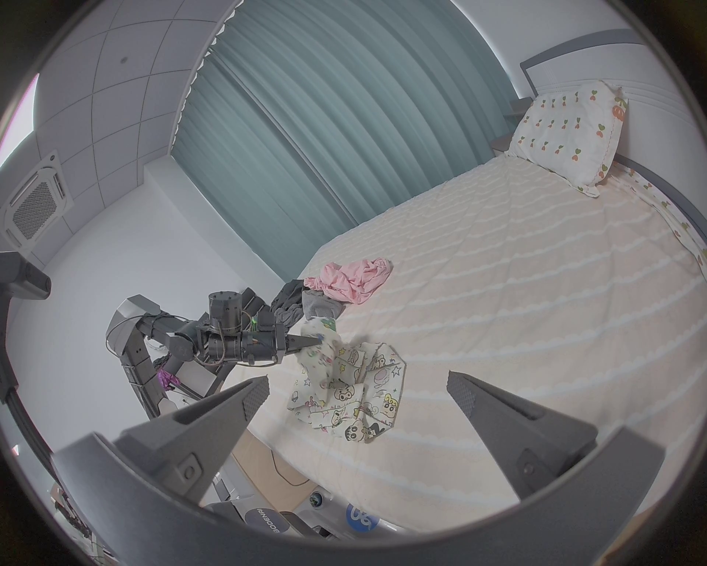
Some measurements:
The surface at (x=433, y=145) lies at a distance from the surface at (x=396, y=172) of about 362 millimeters.
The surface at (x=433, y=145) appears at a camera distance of 1153 millimeters.
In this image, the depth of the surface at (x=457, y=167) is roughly 1200 millimeters.
